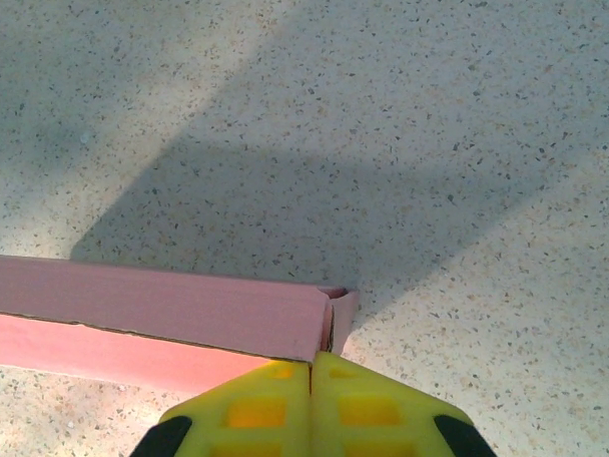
**Question:** is the surface at [92, 44] more distant from the lens than the surface at [311, 114]
(yes/no)
**Answer:** yes

**Question:** From this vantage point, how far off is the surface at [286, 381]? Answer in a sentence.
**Answer:** It's about 76 millimeters away.

**Question:** What's the depth of the surface at [343, 9] in this frame? Answer in a sentence.
**Answer:** I'd say 263 millimeters.

**Question:** How much extra distance from the camera does the surface at [491, 216] have compared with the surface at [289, 400]? Answer in a sentence.
**Answer:** That's about 155 millimeters.

**Question:** Is the camera more than 450 millimeters away from the surface at [488, 353]? (yes/no)
**Answer:** no

